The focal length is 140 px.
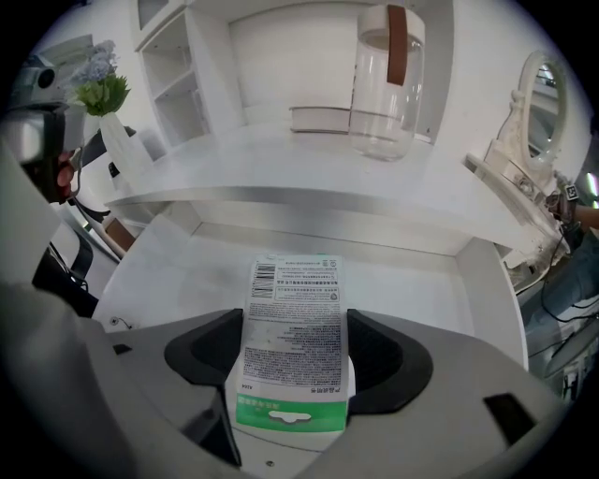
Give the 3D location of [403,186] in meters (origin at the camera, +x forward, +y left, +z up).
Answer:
(0.110, -0.097, 0.049)

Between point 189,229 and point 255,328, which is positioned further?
point 189,229

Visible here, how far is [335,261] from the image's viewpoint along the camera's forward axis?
0.326ft

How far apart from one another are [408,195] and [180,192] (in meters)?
0.240

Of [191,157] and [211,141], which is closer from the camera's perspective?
[191,157]

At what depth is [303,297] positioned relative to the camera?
3.46 inches

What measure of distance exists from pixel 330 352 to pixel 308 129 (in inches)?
13.23

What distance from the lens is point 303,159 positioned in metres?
0.151

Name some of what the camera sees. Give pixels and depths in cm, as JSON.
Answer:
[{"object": "open drawer", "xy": [412, 281], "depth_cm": 17.7}, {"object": "packet", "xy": [295, 309], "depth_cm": 8.5}]

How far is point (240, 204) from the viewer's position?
21.0cm

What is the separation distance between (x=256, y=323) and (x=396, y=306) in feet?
0.587

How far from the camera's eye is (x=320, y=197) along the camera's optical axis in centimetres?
10.6

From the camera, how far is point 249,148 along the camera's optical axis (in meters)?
0.209

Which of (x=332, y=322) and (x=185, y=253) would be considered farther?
(x=185, y=253)

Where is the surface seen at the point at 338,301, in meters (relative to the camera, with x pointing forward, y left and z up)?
(0.087, -0.025, -0.041)

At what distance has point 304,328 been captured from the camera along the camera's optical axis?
3.10 inches

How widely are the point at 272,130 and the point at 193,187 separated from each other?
300 mm

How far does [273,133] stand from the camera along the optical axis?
0.285 metres
